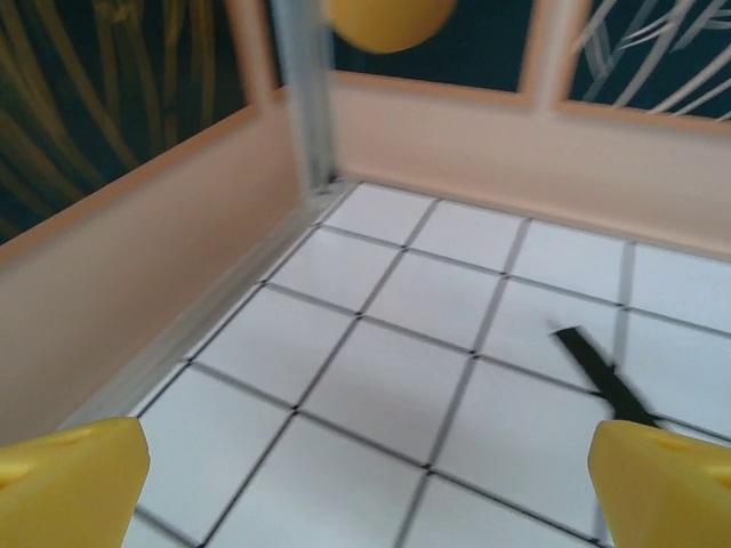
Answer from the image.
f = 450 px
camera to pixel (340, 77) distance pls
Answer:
Around 51.9cm
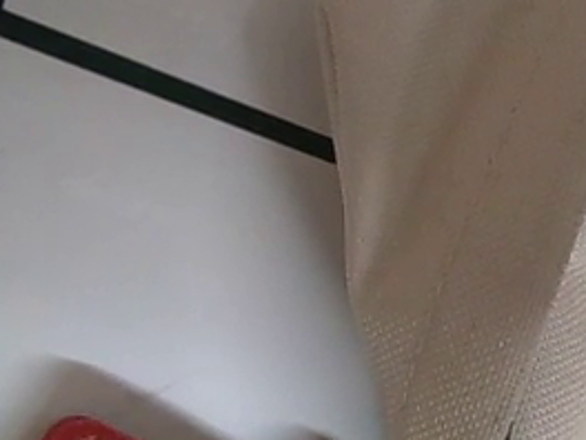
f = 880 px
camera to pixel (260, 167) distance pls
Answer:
Around 14.8cm
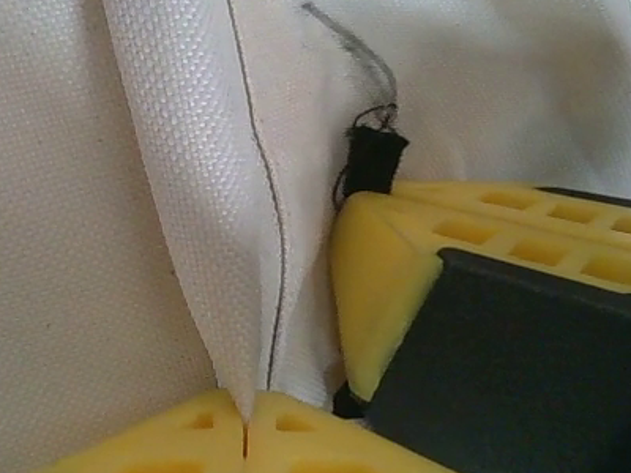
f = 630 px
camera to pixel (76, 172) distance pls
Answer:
Around 8.4cm
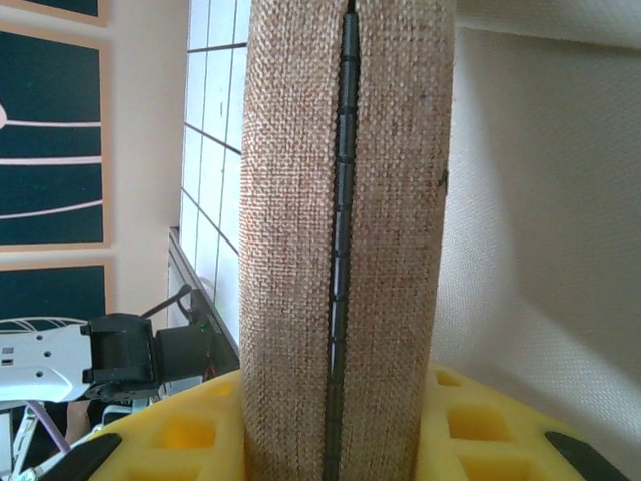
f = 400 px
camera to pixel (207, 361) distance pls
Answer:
Around 46.3cm
